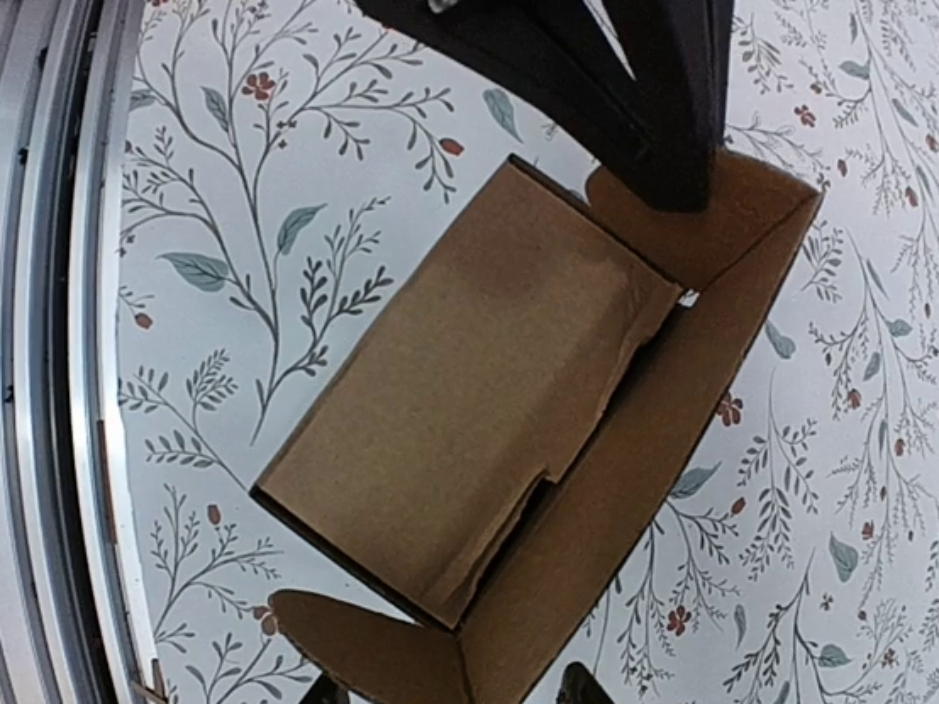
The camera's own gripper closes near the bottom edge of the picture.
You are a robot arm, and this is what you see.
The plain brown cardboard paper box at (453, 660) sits 109 millimeters from the camera.
